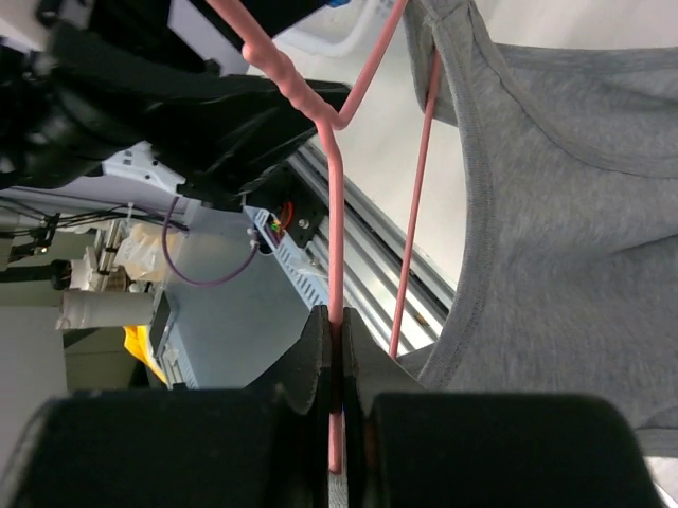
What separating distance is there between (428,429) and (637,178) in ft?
0.990

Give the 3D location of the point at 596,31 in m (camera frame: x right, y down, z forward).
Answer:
(0.195, -0.175, 0.316)

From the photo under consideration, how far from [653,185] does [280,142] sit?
235 mm

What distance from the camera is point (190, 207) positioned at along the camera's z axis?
862mm

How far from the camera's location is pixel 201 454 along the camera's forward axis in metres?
0.031

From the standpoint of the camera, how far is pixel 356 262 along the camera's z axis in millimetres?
489

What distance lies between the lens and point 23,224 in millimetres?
727

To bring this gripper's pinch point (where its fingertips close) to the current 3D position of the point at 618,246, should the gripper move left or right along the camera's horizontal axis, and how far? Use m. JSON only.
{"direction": "right", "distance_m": 0.180}

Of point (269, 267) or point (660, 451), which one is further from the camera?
point (269, 267)

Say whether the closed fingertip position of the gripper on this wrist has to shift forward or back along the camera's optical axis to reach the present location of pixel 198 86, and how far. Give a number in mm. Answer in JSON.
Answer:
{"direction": "forward", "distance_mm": 24}

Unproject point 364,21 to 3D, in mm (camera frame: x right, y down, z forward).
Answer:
(19, -206, 357)

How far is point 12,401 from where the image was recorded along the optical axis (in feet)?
6.646

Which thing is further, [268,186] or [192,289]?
[192,289]

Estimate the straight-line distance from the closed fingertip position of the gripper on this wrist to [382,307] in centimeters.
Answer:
30.9

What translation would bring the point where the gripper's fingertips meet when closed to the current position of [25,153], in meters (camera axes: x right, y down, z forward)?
(-0.175, -0.078, 0.080)

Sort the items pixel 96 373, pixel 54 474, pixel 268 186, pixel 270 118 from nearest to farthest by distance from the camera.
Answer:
pixel 54 474 < pixel 270 118 < pixel 268 186 < pixel 96 373

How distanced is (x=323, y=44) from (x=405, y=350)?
0.311m

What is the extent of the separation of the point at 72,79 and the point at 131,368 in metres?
3.731

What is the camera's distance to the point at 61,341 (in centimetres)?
244.9

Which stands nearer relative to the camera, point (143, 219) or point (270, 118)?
point (270, 118)

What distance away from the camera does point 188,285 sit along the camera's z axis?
0.842 metres

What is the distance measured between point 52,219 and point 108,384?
115.43 inches

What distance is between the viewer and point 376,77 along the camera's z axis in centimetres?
48.9

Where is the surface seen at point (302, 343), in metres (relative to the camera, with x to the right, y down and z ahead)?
(-0.010, 0.021, 0.104)

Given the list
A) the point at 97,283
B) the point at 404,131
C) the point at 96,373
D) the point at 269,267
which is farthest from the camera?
the point at 96,373

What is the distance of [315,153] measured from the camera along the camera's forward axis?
1.857 feet

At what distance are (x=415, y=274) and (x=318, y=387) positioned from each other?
14.04 inches
